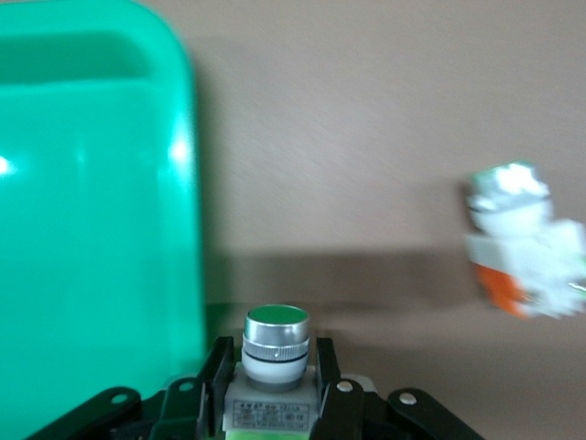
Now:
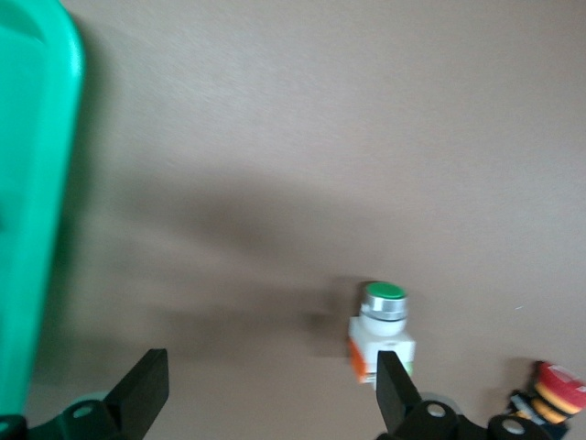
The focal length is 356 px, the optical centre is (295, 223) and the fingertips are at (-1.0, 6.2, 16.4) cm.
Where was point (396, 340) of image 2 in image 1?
[550, 229]
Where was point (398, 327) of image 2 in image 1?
[545, 210]
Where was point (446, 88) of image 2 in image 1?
out of view
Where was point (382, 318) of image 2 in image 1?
[510, 203]
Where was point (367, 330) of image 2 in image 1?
[497, 234]
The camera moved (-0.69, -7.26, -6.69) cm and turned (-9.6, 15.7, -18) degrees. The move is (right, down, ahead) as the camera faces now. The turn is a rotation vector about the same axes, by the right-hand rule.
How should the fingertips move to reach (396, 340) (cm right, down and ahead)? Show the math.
Match in image 1: (550, 229)
Lens distortion: small
Corrected for the turn = (550, 229) rotated by (9.6, -15.7, 18) degrees = (421, 227)
Disparity in y = 227 − 340 = -113 px
Pixels from centre = 227 − 223 = 4 px
Depth = (focal length × move down − pixels from centre × move ahead) / disparity = (356 × (-7.26) − 4 × (-6.69)) / (-113) = (-2584.56 − (-26.76)) / (-113) = -2557.8 / (-113) = 22.6 cm
Right of the camera = (x − centre x) × depth / focal length = (396 − 295) × 22.6 / 356 = 6.4 cm
Down from the camera = (y − centre y) × depth / focal length = (340 − 223) × 22.6 / 356 = 7.4 cm
Offset = (right, down, depth) − fingertips = (6.4, 7.4, 22.6) − (-1.0, 6.2, 16.4) = (7.4, 1.2, 6.2) cm
If I closed now, would that point be between the fingertips? no
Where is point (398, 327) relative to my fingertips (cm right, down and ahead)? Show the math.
Match in image 1: (545, 210)
Lens distortion: small
Corrected for the turn = (545, 210) rotated by (9.6, -15.7, 18) degrees = (424, 210)
Disparity in y = 210 − 327 = -117 px
Pixels from centre = 210 − 223 = -13 px
Depth = (focal length × move down − pixels from centre × move ahead) / disparity = (356 × (-7.26) − (-13) × (-6.69)) / (-117) = (-2584.56 − 86.97) / (-117) = -2671.53 / (-117) = 22.8 cm
Right of the camera = (x − centre x) × depth / focal length = (398 − 295) × 22.8 / 356 = 6.6 cm
Down from the camera = (y − centre y) × depth / focal length = (327 − 223) × 22.8 / 356 = 6.7 cm
Offset = (right, down, depth) − fingertips = (6.6, 6.7, 22.8) − (-1.0, 6.2, 16.4) = (7.6, 0.5, 6.4) cm
If I closed now, would that point be between the fingertips? no
